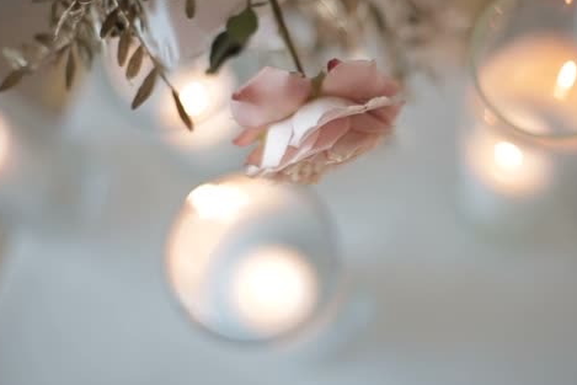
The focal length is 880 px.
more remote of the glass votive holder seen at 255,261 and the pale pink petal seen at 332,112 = The glass votive holder
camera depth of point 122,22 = 324 millimeters
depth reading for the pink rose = 304 millimeters
